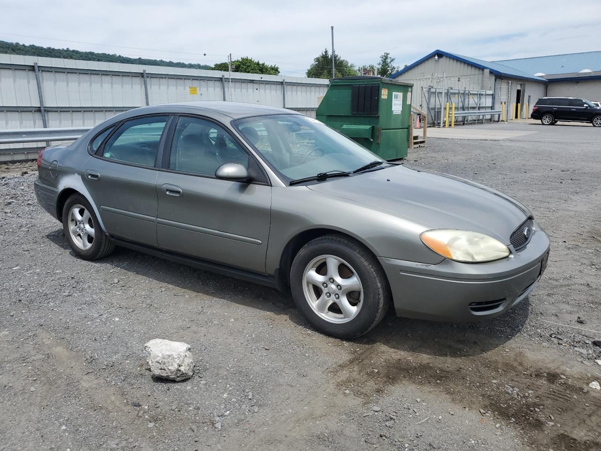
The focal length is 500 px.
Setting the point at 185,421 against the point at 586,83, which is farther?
the point at 586,83

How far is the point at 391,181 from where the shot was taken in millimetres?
3857

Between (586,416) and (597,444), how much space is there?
0.22 meters

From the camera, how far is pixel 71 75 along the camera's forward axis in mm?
15062

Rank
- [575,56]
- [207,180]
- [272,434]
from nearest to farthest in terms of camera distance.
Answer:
1. [272,434]
2. [207,180]
3. [575,56]

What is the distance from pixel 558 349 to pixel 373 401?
1.45 meters

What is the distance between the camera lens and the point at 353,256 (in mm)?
3266

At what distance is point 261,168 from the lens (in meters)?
3.78

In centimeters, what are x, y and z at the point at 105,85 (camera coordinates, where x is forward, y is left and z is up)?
(1599, 625, 447)

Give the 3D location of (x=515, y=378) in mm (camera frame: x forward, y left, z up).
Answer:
(3016, -1297, -923)

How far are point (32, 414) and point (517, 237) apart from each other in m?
3.18

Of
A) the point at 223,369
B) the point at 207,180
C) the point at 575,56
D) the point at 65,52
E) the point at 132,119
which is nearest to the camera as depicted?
the point at 223,369

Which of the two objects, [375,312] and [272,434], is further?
[375,312]

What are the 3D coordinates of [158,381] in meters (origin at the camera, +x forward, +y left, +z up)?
(2.99, 0.85, -0.93)

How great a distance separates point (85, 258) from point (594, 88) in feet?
170

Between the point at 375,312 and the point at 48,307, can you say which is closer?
the point at 375,312

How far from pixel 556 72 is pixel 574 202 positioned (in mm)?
52045

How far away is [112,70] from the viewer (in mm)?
16125

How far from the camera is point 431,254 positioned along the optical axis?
121 inches

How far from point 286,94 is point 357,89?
12026mm

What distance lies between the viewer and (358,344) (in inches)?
135

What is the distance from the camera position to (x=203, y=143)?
415 cm

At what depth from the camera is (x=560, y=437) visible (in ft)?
8.16
